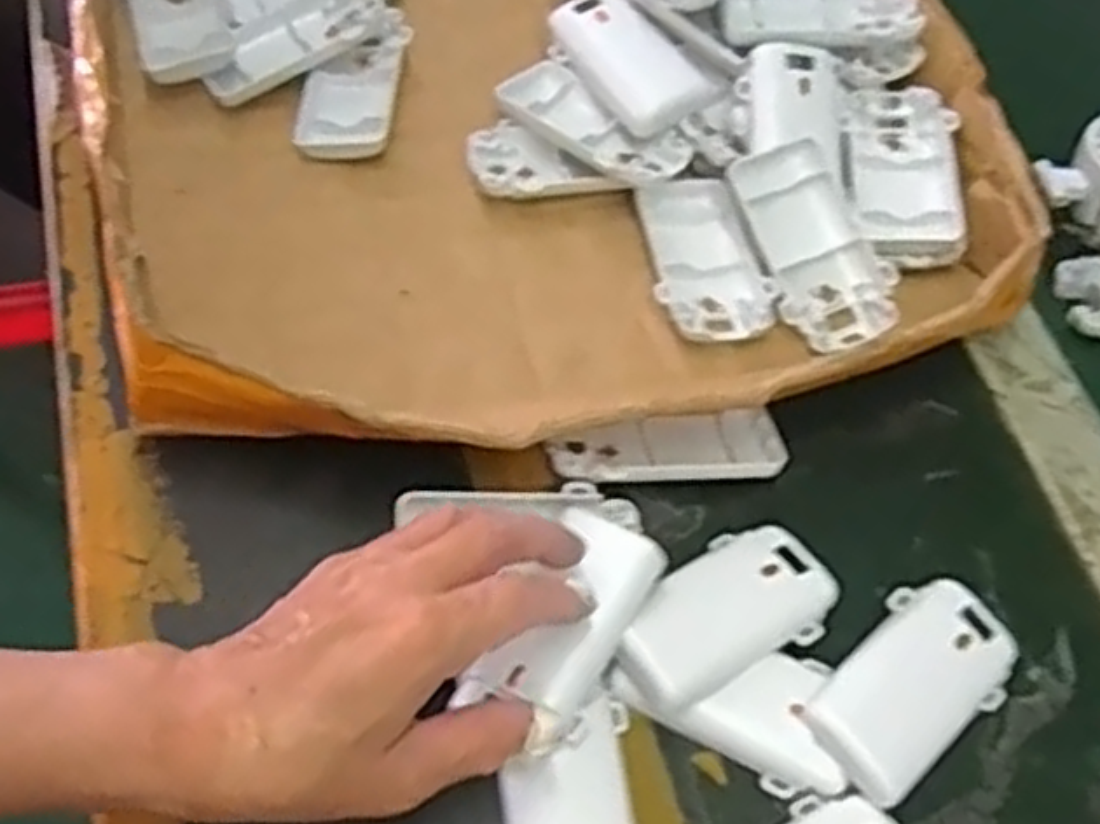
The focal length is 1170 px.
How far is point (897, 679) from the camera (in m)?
0.435
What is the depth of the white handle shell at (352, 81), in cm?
59.0
